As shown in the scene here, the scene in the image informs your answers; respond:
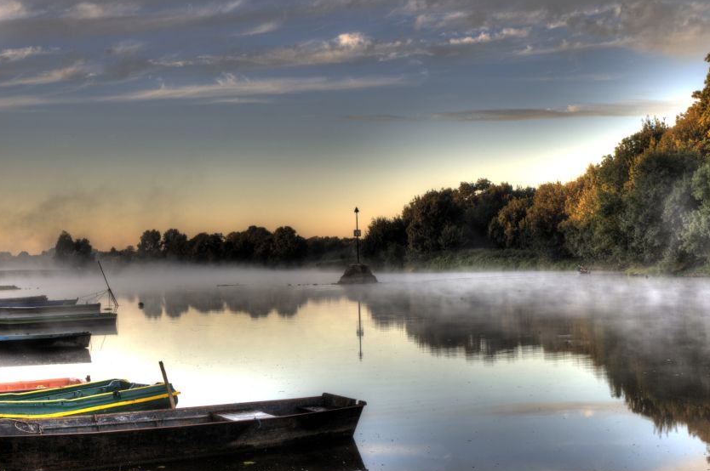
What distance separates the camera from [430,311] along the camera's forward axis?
40.1m

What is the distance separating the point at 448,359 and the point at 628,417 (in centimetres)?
867

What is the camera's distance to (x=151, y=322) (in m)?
40.6

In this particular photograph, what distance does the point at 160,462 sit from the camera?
11680mm

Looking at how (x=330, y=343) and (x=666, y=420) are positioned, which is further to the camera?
(x=330, y=343)

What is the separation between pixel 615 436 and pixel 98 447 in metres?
8.32

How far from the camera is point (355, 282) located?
7036 cm

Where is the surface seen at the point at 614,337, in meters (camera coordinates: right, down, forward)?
(8.65, 3.40, 27.35)

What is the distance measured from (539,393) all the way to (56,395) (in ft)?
32.9

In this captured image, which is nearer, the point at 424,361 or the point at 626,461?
the point at 626,461

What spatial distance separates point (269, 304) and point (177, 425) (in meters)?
39.4

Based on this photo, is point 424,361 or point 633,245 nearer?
point 424,361

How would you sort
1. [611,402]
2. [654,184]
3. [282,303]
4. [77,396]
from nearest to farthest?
[77,396], [611,402], [282,303], [654,184]

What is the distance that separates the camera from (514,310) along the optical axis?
38.5m

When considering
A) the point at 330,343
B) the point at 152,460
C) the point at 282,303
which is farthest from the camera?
the point at 282,303

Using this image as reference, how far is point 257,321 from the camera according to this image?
38.3m

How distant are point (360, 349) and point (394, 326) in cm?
684

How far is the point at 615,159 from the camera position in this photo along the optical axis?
7017 centimetres

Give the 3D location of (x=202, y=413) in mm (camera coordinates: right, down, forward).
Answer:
(-2469, 2877, 13028)

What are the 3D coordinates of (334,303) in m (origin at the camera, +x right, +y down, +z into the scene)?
(-1.26, 4.09, 48.34)

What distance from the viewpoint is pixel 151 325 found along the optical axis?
1537 inches

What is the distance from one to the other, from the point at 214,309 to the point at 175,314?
3.58 m

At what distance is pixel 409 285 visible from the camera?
6969 centimetres
